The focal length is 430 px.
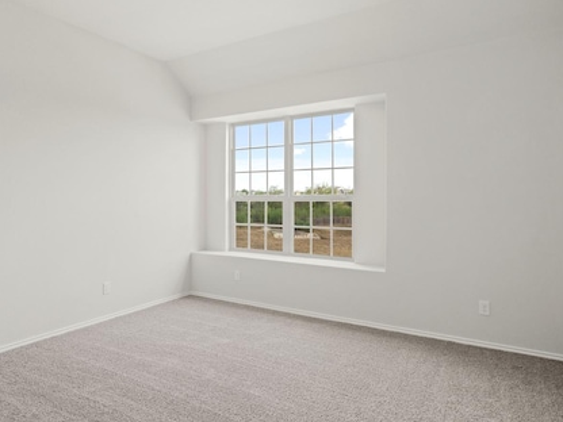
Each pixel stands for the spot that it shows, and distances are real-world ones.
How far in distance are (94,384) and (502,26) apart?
4044 millimetres

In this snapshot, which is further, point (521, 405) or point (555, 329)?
point (555, 329)

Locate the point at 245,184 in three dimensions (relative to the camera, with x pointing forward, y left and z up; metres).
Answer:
(5.53, 0.47, 0.34)

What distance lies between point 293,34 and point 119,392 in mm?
3355

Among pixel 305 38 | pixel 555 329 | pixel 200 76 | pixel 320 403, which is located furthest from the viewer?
pixel 200 76

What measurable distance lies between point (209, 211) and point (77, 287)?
6.70ft

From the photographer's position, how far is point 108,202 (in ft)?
14.2

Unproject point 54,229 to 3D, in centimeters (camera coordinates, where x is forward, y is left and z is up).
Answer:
(381, 206, -16)

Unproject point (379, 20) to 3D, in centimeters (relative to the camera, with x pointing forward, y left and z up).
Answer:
(370, -83, 163)

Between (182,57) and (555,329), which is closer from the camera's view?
(555,329)

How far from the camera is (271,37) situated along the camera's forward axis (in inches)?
164

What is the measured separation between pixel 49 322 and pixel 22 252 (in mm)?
702

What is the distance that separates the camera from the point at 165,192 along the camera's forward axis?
5012 mm

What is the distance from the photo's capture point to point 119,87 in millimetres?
4371

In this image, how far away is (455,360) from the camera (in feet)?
11.3

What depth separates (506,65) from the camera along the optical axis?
11.8ft

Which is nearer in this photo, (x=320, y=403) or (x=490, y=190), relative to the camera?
(x=320, y=403)

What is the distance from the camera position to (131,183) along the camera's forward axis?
4569 millimetres

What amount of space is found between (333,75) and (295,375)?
9.51 ft

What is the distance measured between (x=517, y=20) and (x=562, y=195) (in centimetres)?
139

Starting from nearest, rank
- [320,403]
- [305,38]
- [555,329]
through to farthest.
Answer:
1. [320,403]
2. [555,329]
3. [305,38]

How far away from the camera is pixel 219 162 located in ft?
18.3

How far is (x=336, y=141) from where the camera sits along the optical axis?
4899 mm
